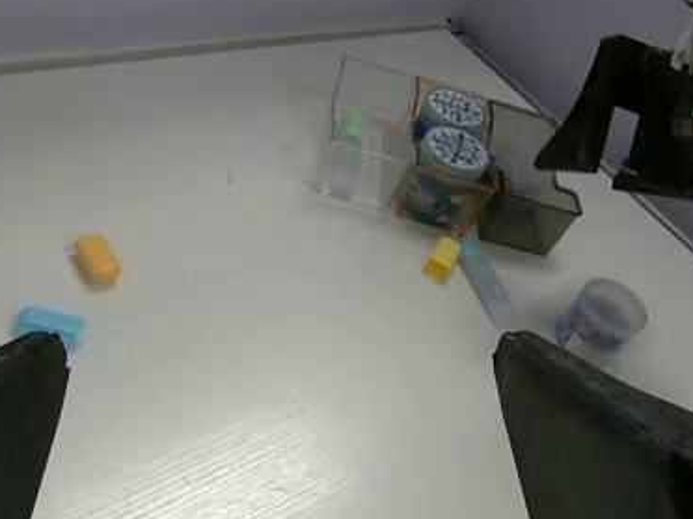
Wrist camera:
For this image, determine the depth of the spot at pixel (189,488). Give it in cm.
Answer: 44.9 centimeters
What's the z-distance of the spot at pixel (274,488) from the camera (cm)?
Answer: 46.8 centimeters
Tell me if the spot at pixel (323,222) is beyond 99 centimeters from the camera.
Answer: no
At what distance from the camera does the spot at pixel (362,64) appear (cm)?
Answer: 75.4 centimeters
